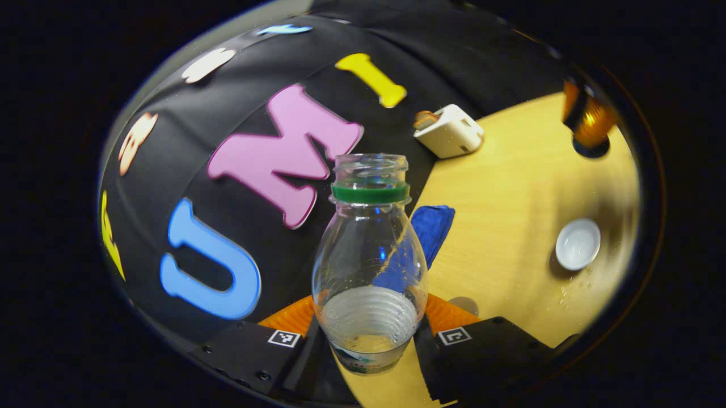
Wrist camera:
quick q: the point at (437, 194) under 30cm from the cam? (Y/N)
N

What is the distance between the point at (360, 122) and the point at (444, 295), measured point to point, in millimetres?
518mm

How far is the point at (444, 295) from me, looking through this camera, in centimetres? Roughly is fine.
29cm

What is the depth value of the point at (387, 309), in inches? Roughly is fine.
3in

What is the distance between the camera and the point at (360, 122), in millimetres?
444mm

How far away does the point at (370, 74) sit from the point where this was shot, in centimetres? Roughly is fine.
39cm

